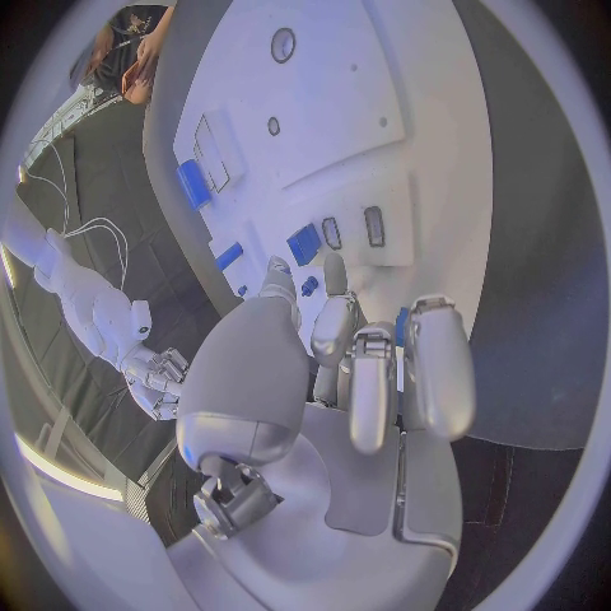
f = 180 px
> Distance to pixel (287, 245) exceeds distance to pixel (409, 162) by how much? (Unit: metres) Roughly is fine. Format: JSON
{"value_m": 0.11}
> Say the depth of pixel (367, 289). (Unit: metres) Roughly is fine. Format: JSON
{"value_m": 0.16}
> Depth reading at pixel (247, 205)? (Unit: metres) Roughly is fine. Format: JSON
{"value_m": 0.18}
